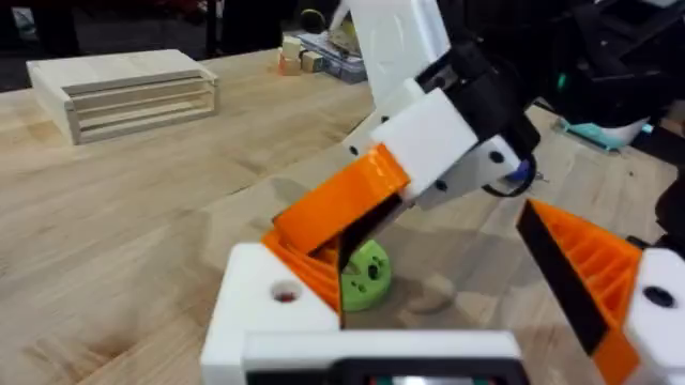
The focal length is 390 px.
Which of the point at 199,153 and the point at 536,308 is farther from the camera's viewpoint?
the point at 199,153

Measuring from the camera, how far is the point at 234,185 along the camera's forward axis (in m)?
0.44

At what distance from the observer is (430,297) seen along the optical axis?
369 millimetres

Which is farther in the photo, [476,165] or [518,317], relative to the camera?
[518,317]

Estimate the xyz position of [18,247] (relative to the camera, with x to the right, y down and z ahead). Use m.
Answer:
(-0.261, 0.042, 0.316)

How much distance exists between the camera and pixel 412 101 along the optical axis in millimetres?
194

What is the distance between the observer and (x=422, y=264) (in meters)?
0.40

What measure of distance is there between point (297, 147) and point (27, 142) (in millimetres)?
299

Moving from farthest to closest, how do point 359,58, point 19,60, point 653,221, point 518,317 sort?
point 19,60
point 359,58
point 653,221
point 518,317

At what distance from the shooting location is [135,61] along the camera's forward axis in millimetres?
505

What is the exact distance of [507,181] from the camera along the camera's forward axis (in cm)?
57.7

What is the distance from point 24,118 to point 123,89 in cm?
11.4

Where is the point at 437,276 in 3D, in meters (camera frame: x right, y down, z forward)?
(0.098, 0.081, 0.392)

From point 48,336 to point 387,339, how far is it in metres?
0.26

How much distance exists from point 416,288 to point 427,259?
0.04 metres

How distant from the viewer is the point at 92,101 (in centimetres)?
44.1

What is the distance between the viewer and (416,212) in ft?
1.54
